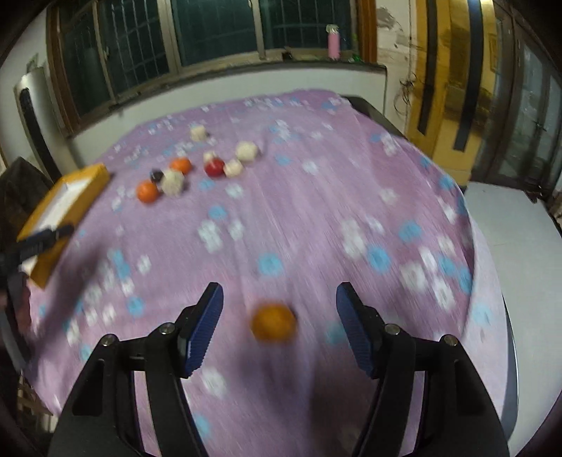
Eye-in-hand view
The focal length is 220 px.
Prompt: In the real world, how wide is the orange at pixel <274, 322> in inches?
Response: Roughly 1.2 inches.

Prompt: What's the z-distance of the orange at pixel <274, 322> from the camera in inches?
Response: Roughly 5.3 inches.

